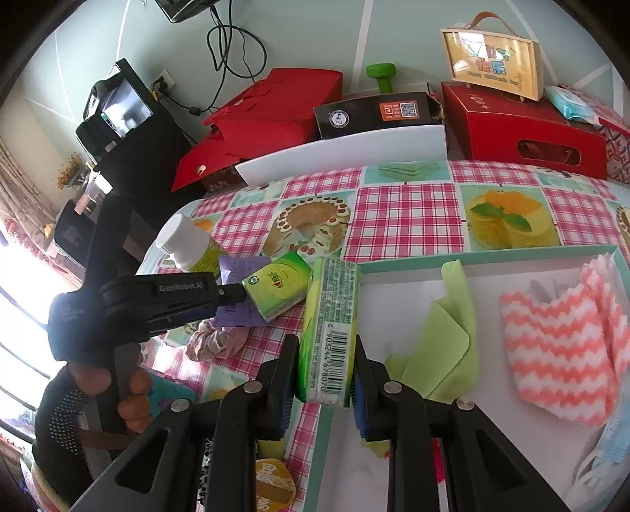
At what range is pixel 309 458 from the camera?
0.494ft

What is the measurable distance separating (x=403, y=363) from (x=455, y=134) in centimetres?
46.6

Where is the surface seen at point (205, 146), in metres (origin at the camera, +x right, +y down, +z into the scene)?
(-0.321, -0.369, 0.554)

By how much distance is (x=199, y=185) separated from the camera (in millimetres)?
710

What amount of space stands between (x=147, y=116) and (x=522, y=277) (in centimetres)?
98.9

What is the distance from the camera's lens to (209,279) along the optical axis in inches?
6.16

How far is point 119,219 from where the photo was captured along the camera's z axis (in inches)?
4.72

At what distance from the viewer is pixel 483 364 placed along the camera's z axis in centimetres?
13.8

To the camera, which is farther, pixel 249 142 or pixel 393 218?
pixel 249 142

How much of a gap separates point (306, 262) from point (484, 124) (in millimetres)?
354

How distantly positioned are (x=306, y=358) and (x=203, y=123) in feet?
2.06

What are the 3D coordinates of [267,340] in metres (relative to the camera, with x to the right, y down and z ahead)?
(-0.050, 0.061, 0.227)

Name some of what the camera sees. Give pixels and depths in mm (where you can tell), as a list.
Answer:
- pink-and-white zigzag cloth (559, 347)
- green cloth (445, 335): 143 mm
- black box (374, 112): 296 mm
- gold packet (274, 485)
- teal-rimmed white tray (494, 255): 154 mm

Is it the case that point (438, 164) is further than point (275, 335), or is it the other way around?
point (438, 164)

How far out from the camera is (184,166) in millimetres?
576

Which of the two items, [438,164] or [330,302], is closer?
[330,302]

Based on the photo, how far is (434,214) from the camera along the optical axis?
23.0cm

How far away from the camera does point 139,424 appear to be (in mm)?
101
